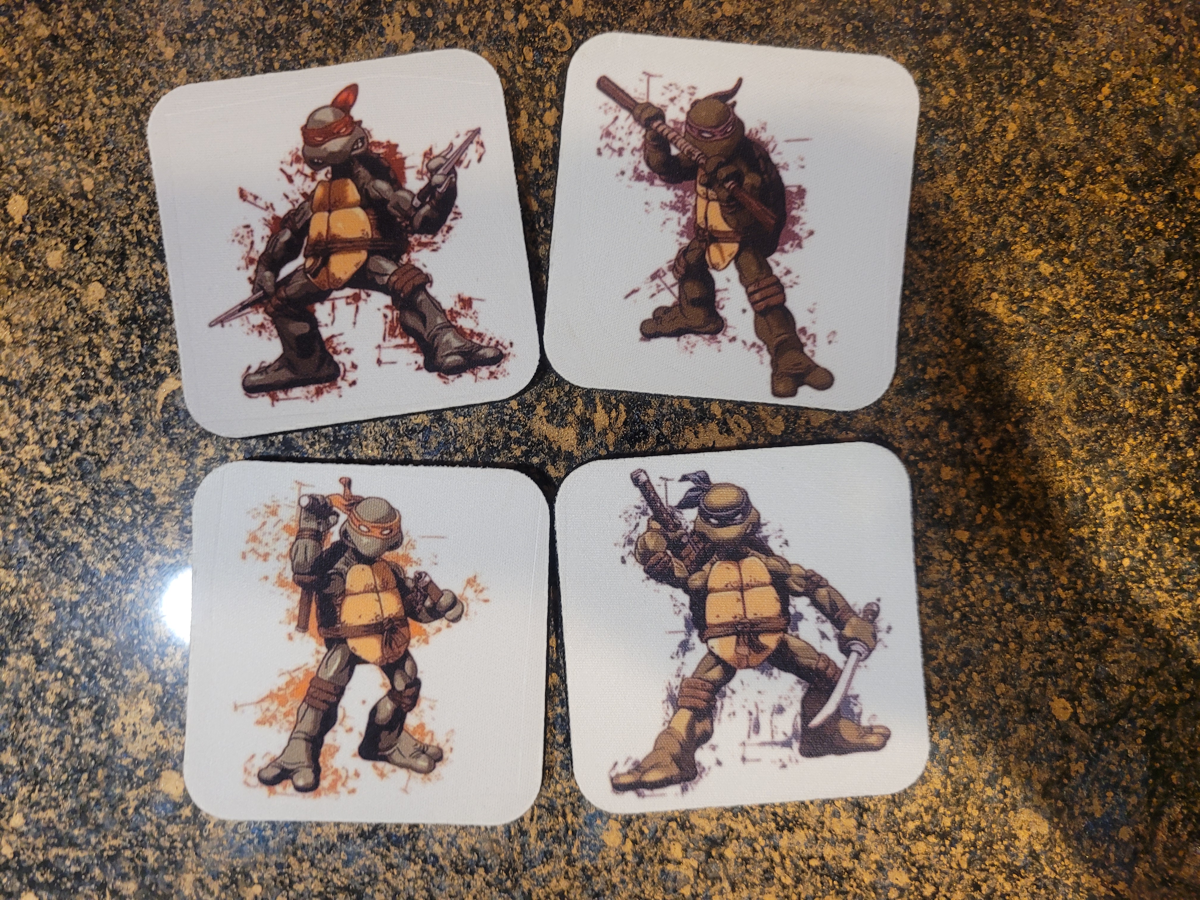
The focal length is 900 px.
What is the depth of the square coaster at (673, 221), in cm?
25.2
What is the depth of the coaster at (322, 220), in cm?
25.0
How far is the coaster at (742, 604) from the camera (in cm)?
25.1
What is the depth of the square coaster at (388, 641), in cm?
25.0
